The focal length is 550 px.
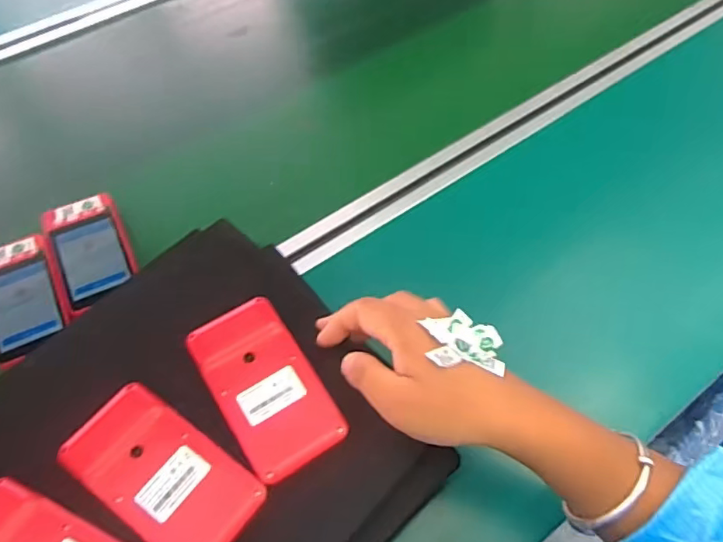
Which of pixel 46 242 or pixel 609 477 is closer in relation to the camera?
pixel 609 477

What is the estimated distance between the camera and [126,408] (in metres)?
0.363

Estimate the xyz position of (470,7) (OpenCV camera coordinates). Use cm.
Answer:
(20.0, -47.1, 100.1)

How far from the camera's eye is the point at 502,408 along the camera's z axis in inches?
12.28

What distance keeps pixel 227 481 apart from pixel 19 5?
5.590ft

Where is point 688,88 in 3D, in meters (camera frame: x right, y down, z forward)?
(0.390, -0.217, 0.637)

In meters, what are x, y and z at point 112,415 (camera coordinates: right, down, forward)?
(-0.156, 0.093, 0.360)

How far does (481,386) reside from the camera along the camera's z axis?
1.023 feet

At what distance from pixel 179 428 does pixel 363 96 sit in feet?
2.157

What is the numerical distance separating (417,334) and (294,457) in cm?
11.2

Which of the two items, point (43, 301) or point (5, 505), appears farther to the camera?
point (43, 301)

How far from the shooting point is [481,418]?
1.015 feet

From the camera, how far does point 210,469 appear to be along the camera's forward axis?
0.343 meters

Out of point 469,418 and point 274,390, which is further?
point 274,390

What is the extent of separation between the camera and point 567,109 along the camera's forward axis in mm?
631

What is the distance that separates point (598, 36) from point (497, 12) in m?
0.299

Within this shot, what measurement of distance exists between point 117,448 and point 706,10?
33.09 inches

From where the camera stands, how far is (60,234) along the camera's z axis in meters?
0.528

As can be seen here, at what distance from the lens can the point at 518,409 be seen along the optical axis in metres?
0.314

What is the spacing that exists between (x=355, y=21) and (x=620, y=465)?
28.47 inches

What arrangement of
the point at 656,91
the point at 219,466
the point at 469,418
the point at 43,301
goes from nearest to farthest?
the point at 469,418 < the point at 219,466 < the point at 43,301 < the point at 656,91

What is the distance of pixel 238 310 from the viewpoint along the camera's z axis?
0.394m

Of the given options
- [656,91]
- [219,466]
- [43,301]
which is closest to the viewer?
[219,466]
